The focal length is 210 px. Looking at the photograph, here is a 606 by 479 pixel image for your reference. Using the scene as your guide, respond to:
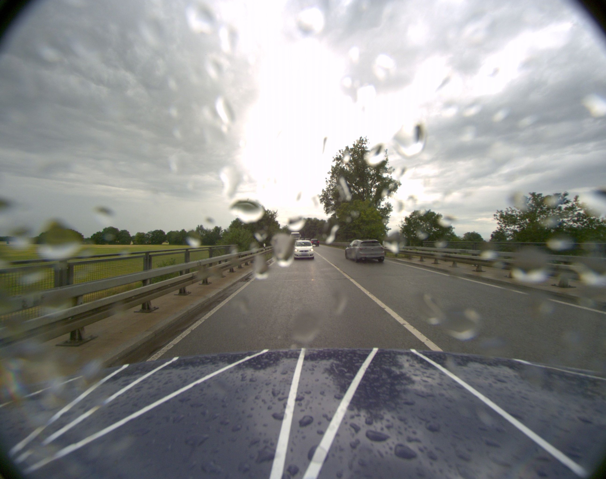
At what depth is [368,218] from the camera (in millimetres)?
38340

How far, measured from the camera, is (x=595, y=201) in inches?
874

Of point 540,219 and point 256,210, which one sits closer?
point 540,219

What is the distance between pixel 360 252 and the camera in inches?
490

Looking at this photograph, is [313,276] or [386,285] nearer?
[386,285]

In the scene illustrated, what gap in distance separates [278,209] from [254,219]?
22.0 feet

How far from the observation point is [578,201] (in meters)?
23.3

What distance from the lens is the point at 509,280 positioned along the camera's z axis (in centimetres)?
746

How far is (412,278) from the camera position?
28.9ft

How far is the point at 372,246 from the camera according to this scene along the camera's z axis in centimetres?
1154

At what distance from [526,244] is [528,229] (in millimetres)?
3637

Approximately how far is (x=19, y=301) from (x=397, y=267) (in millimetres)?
29280

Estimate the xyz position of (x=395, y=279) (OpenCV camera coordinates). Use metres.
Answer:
(3.73, 1.52, 8.65)

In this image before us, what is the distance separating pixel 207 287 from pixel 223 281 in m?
1.05

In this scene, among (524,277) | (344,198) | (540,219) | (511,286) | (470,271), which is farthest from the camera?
(344,198)

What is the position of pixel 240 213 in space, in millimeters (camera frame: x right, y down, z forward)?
(-16216, -7085, 53922)

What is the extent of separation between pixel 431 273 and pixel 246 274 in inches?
335

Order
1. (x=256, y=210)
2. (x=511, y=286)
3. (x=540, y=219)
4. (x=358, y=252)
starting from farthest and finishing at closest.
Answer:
(x=256, y=210) → (x=540, y=219) → (x=358, y=252) → (x=511, y=286)

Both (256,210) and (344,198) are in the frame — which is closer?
(256,210)

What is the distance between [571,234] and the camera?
22.4 metres

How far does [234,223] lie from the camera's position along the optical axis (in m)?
55.5

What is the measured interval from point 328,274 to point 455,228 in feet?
155

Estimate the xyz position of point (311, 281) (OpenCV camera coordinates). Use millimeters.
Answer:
(303, 1616, 8796)
